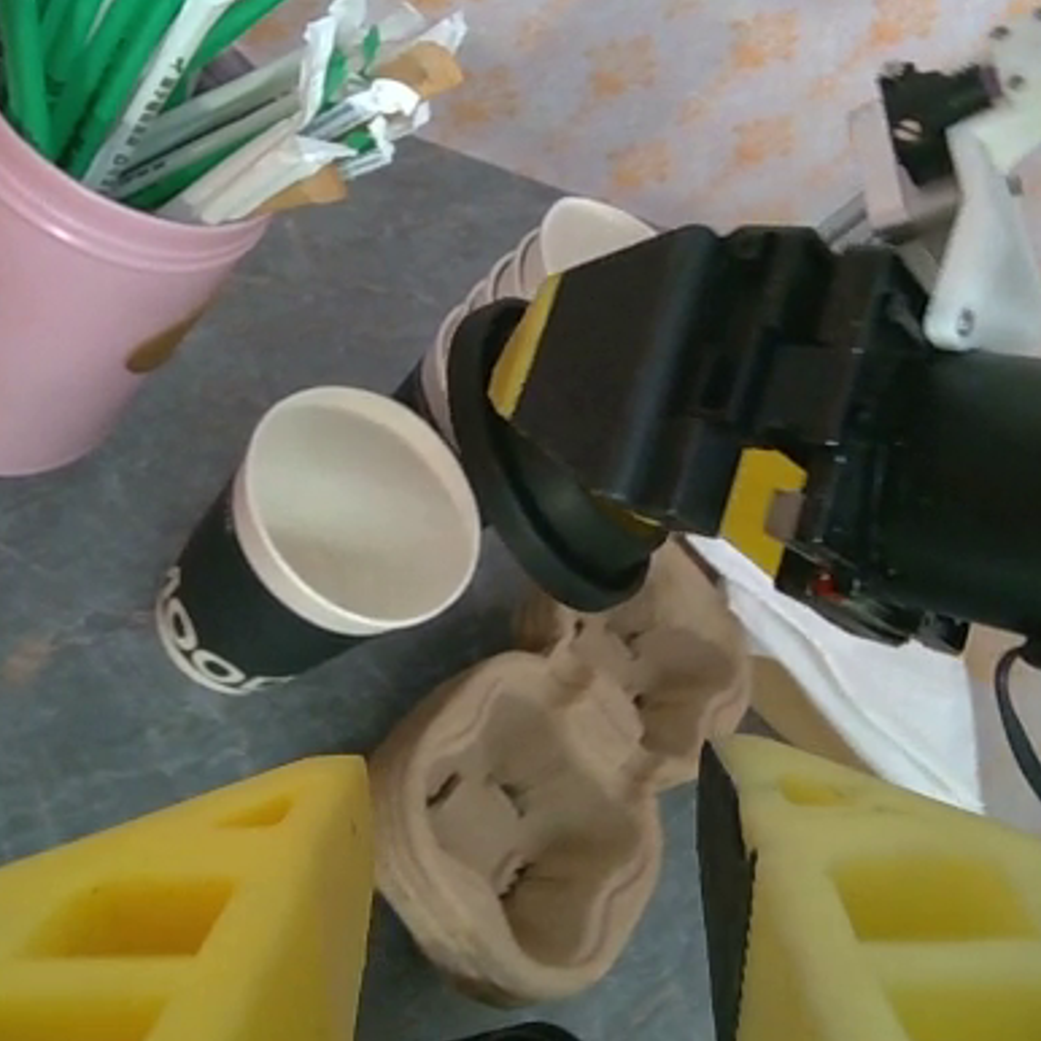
1. Compared with the brown pulp cup carrier at (521, 778), which side edge of the frame is the takeout coffee cup at (341, 538) farther from, right or left?
right
2. Which direction, left or right, is a sideways-moving arm going if it passes over the takeout coffee cup at (341, 538) before the brown pulp cup carrier at (521, 778)?
right
